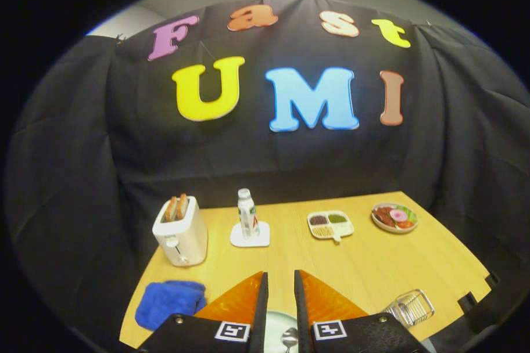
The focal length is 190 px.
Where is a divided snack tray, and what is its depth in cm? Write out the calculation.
Position in the image: (330, 225)
Edges: (308, 226), (353, 226)
Size in the image = 353 - 308 = 45 px
True size: about 16.3 cm
Depth = focal length * true size / size in the image = 190 * 16.3 / 45 = 68.8 cm
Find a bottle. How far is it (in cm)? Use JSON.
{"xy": [247, 213], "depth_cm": 57.0}
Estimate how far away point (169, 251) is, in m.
0.428
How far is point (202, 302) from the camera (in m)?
0.335
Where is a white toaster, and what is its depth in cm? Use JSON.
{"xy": [181, 233], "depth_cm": 41.9}
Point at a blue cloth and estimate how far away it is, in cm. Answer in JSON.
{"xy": [168, 303], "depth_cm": 29.6}
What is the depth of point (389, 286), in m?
0.393
